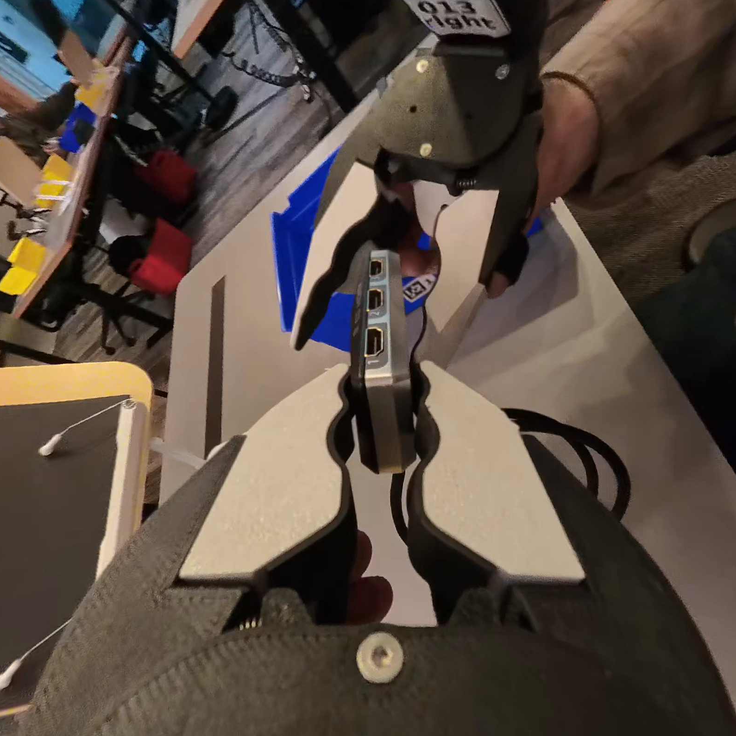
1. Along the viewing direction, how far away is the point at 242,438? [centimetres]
approximately 9.2 centimetres
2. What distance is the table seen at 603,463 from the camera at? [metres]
approximately 0.280 metres
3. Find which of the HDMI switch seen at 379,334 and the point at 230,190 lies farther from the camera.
the point at 230,190
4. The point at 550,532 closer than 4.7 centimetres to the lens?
no
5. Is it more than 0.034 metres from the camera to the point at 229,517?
yes
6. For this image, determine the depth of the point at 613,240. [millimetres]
approximately 1039 millimetres
